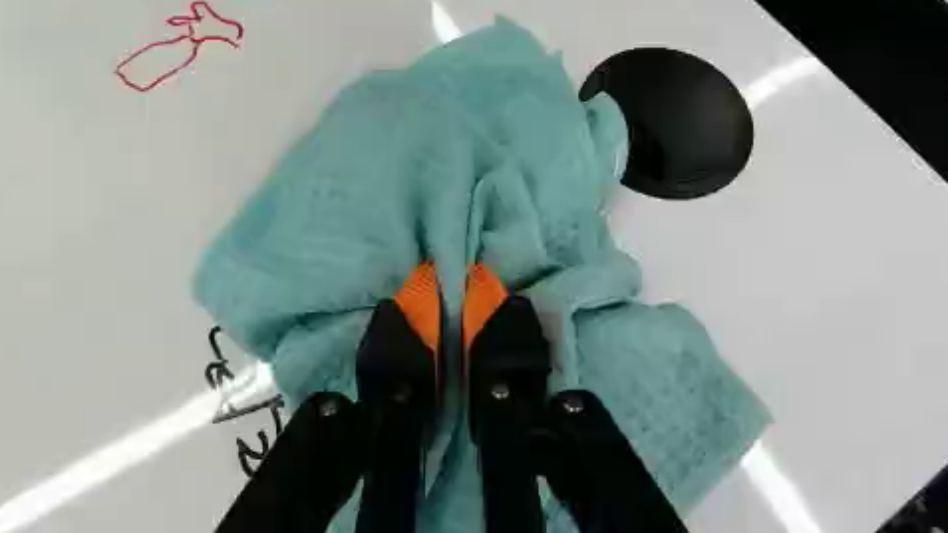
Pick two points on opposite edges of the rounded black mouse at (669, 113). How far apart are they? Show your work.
True size ≈ 8.8 cm
Opposite edges: (638, 48), (709, 193)
Size in the image = sqrt((709 - 638)^2 + (193 - 48)^2) = 161 px
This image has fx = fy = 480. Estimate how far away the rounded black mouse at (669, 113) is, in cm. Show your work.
Depth = focal length * true size / size in the image = 480 * 8.8 / 161 = 26.2 cm
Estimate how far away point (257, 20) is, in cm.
27.5
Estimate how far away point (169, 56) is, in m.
0.267
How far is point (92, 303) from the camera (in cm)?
21.6
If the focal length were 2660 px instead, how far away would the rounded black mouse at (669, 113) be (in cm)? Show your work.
Depth = focal length * true size / size in the image = 2660 * 8.8 / 161 = 145.4 cm
